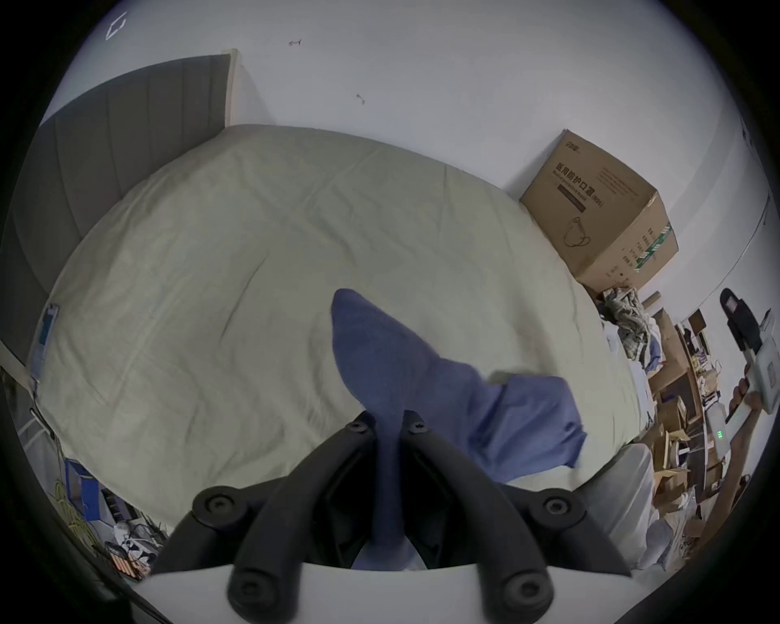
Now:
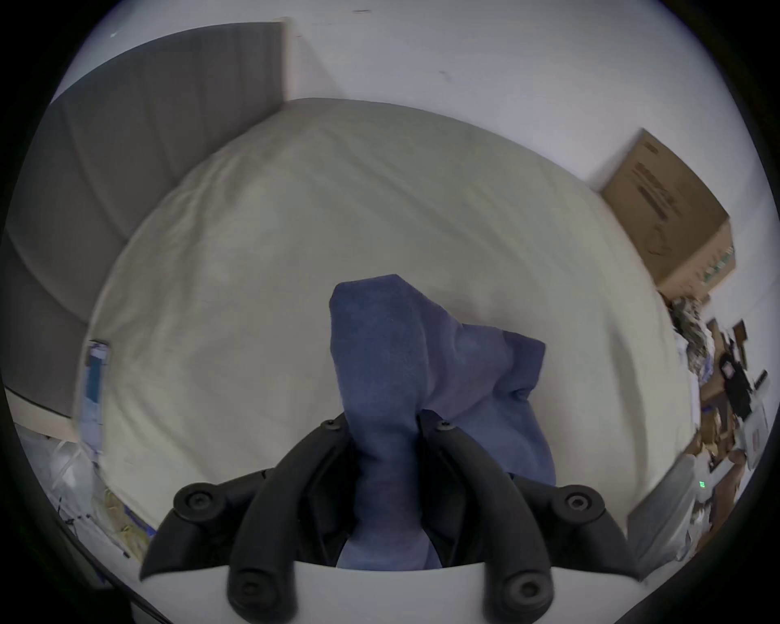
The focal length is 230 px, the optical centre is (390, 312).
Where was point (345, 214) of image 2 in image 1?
[215, 212]
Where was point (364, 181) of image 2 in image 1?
[241, 189]
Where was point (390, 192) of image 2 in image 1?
[255, 195]
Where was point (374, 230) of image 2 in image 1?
[229, 222]
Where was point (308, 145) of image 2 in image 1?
[218, 164]
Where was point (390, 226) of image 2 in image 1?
[242, 218]
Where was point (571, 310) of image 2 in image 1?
[406, 276]
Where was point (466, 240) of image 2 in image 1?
[301, 224]
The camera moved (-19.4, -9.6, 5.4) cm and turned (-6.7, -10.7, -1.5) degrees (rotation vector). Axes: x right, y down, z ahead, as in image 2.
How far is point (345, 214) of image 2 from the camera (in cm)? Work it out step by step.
Same point in image 1: (215, 212)
Lens distortion: too large to triangulate
Depth by eye ≈ 29.8 cm
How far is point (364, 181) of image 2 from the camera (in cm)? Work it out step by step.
Same point in image 1: (241, 189)
Lens distortion: too large to triangulate
Depth by eye ≈ 34.2 cm
